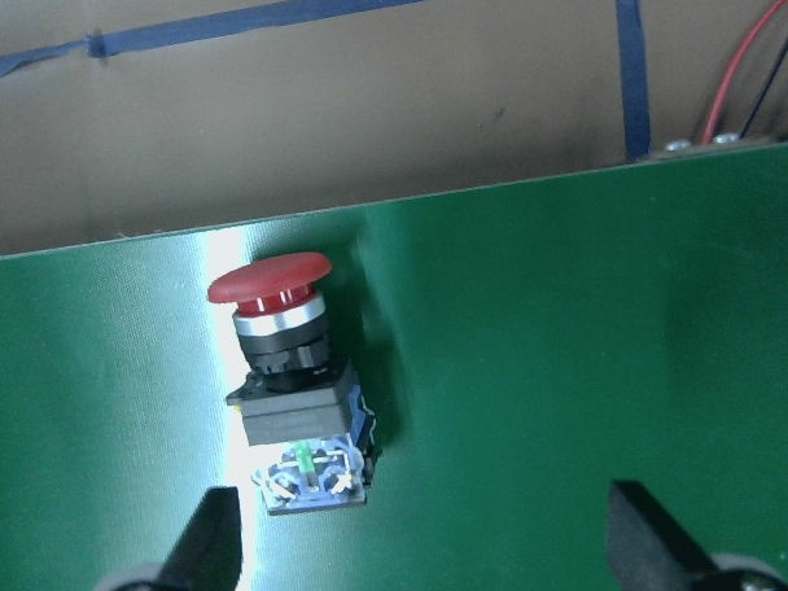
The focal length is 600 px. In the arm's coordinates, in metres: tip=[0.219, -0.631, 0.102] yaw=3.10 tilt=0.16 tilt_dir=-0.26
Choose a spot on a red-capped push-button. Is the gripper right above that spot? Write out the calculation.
Red-capped push-button: pixel (271, 285)
Going straight down, the gripper lands at: (432, 435)
Error right in the picture ~ -0.046 m
Error up in the picture ~ 0.055 m
Picture right, in the arm's axes = (cos(yaw), sin(yaw)) = (cos(3.10), sin(3.10)) = (-0.999, 0.042)
Picture up, in the arm's axes = (-sin(yaw), cos(yaw)) = (-0.042, -0.999)
Move = error right * picture right + error up * picture up = -0.046 * (-0.999, 0.042) + 0.055 * (-0.042, -0.999) = (0.044, -0.057) m
New position = tip + move = (0.219, -0.631) + (0.044, -0.057) = (0.263, -0.688) m
Length of the move = sqrt(0.044**2 + (-0.057)**2) = 0.072 m
Lined up (within 0.02 m)? 0.072 >= 0.02, so no
